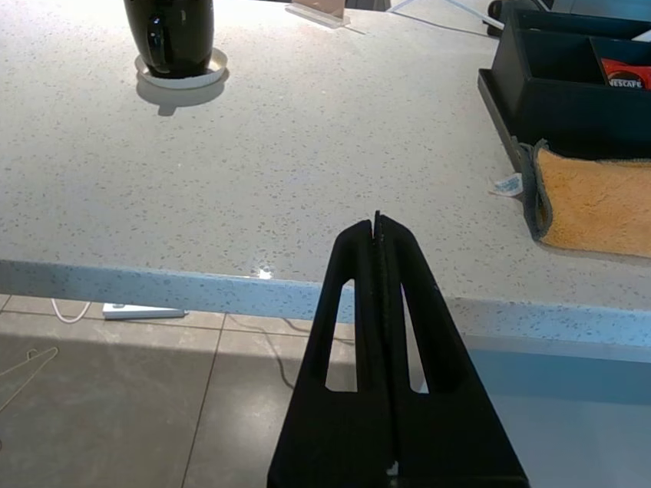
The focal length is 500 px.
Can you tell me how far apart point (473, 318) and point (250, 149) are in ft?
0.811

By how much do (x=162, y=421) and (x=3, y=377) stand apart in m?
0.422

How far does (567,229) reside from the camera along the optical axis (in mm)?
369

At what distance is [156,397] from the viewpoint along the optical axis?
1.186 m

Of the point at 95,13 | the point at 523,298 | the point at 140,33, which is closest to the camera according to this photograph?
the point at 523,298

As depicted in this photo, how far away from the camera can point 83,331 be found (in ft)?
4.252

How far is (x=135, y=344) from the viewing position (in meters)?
1.279

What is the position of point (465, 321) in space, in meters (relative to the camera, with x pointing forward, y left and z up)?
(0.348, -0.099, -0.056)

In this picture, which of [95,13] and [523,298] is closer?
[523,298]

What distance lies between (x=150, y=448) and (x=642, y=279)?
1.077 metres

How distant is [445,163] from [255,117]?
0.192m

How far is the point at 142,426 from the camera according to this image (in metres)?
1.139

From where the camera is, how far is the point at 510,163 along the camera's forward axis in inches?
18.15

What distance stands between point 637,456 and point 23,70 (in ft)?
2.981

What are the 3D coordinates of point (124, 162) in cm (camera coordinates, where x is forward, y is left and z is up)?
(42.8, 17.6, 7.0)

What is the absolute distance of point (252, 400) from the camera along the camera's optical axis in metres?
1.196

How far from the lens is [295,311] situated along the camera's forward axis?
35.7 centimetres

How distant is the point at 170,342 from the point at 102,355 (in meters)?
0.169

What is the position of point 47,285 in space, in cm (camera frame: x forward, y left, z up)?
(34.4, 19.7, -2.9)

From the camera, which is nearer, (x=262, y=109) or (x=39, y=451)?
(x=262, y=109)

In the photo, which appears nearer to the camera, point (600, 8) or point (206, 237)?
point (206, 237)

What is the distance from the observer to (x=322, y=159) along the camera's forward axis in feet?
1.473

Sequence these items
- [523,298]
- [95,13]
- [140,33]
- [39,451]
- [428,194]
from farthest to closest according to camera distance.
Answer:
1. [39,451]
2. [95,13]
3. [140,33]
4. [428,194]
5. [523,298]
